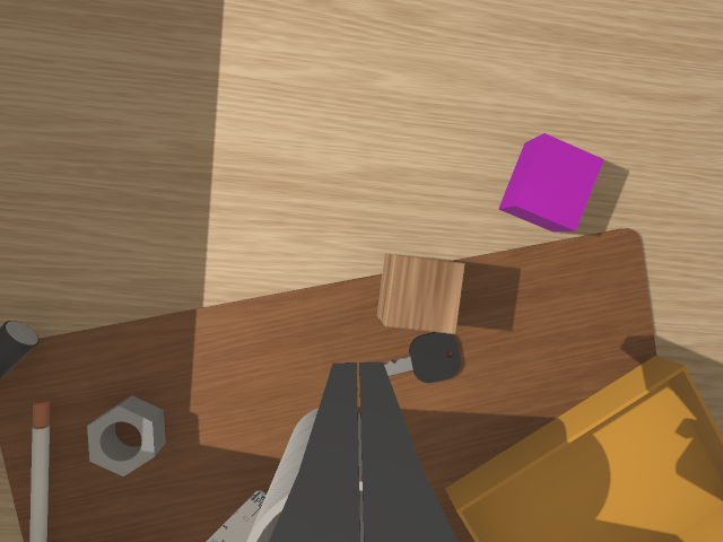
1. distance camera the key at 429,358
Use mm.
260 millimetres.
2. Straight-line distance, the block at 551,184 to the key at 429,358, in mm?
115 millimetres.
3. For this image, determine the depth of the cube at 420,294. Use mm.
224 millimetres.
4. 100 millimetres: is the nut at 118,451 farther than that from the camera? True or false?
True.
5. Work out how far the pen at 40,471 is from the cube at 420,294. Use mm.
220 millimetres.
6. What's the range from the camera to the block at 551,184, in mm?
242 millimetres.
7. Judging from the image, how far is the nut at 118,451 from the tray at 607,470, in mm?
278 millimetres.
8. Looking at this photo, what's the depth of the pen at 40,471, in mm?
241 millimetres.
